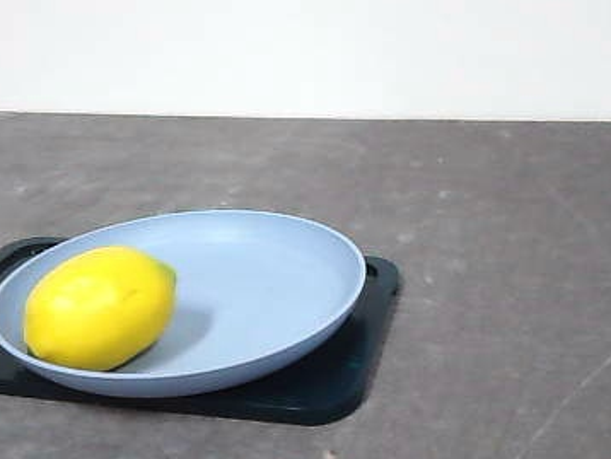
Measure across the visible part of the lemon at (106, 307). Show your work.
Real size ≈ 6.7 cm
Edges: (26, 307), (173, 307)
Apparent size = 173 - 26 = 147 px
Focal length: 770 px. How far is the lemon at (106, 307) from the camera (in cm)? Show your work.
Distance from the camera = focal length · real size / apparent size = 770 · 6.7 / 147 = 35.1 cm
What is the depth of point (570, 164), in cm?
62.1
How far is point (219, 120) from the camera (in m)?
0.785
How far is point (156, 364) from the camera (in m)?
0.385
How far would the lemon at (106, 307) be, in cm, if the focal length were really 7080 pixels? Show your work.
Distance from the camera = focal length · real size / apparent size = 7080 · 6.7 / 147 = 322.7 cm
